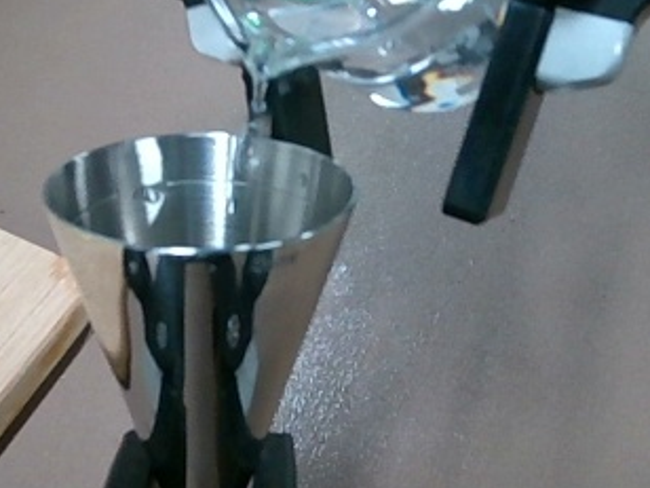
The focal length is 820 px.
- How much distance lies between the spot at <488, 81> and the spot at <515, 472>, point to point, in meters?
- 0.147 metres
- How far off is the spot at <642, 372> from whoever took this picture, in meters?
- 0.291 metres
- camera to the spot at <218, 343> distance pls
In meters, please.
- 0.111 metres
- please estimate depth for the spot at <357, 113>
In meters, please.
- 0.362 metres
